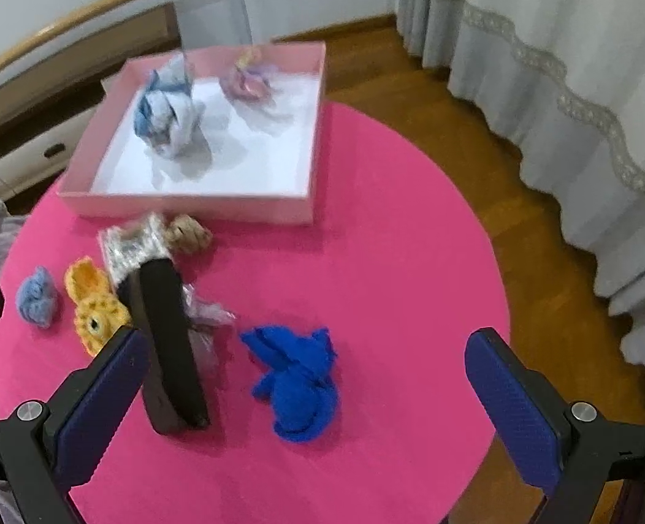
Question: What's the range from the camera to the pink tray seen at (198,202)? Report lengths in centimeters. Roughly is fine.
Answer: Estimated at 34 centimeters.

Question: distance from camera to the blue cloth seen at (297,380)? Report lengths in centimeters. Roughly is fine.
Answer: Estimated at 27 centimeters.

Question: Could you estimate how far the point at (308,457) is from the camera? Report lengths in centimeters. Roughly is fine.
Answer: I'd say 28 centimeters.

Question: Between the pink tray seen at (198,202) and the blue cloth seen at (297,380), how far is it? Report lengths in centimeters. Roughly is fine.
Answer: Just about 18 centimeters.

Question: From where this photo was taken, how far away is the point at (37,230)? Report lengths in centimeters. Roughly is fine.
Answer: 37 centimeters from the camera.

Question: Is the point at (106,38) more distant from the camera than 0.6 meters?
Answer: yes

